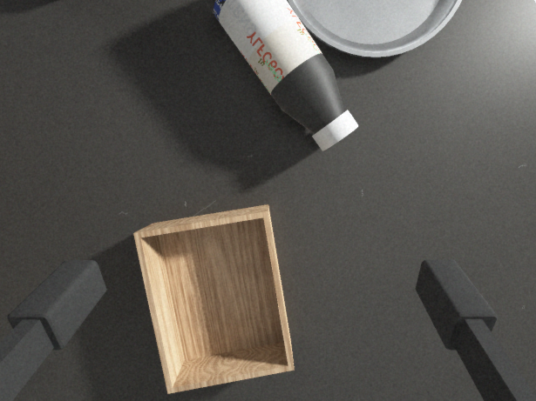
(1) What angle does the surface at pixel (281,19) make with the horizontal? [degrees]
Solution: ~20°
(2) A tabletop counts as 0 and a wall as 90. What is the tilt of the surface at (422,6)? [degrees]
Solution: ~0°
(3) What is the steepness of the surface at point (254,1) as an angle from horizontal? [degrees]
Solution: ~1°
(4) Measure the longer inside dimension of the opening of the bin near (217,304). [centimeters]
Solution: ~11 cm
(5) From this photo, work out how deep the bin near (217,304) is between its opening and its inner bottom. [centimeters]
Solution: ~3 cm
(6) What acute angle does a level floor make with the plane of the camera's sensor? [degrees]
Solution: ~7°
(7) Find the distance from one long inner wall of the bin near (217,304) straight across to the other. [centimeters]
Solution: ~8 cm
